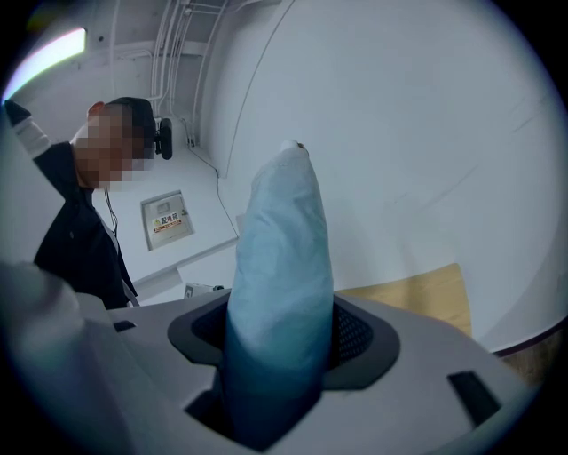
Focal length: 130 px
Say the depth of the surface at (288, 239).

88 millimeters.

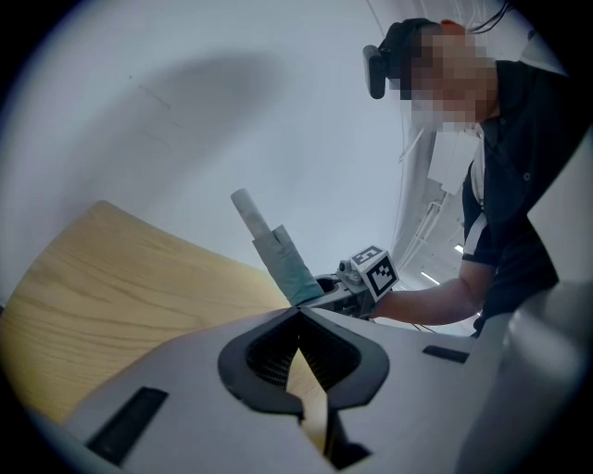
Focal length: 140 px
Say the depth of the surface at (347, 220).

875 millimeters.

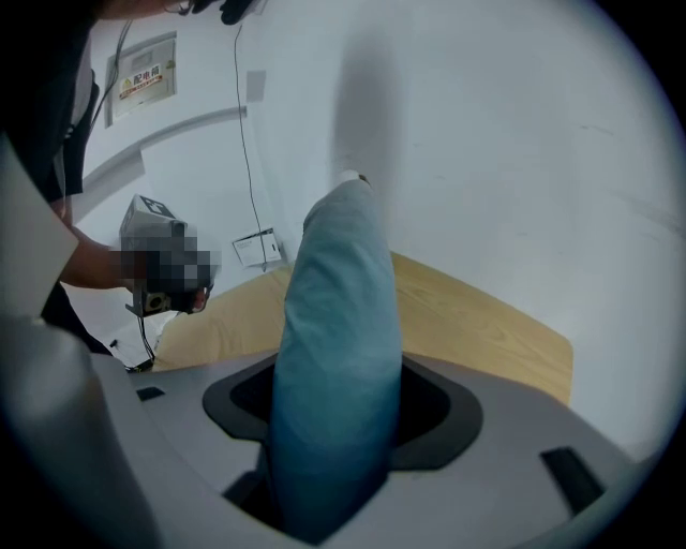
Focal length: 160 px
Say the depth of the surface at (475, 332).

209 millimeters.

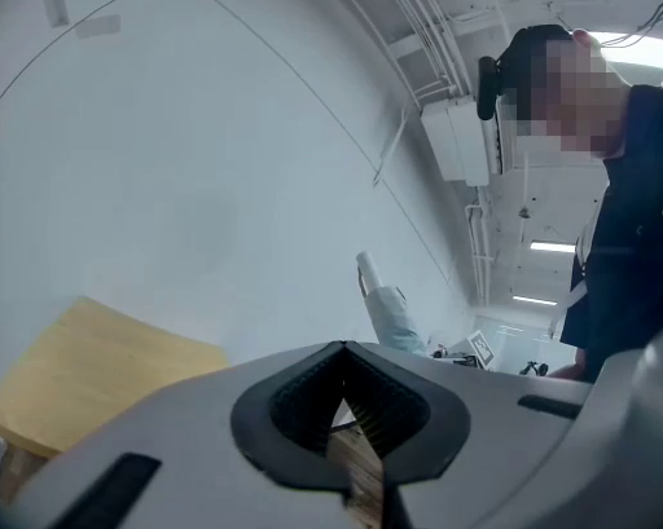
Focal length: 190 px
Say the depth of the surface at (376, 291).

310 millimeters.

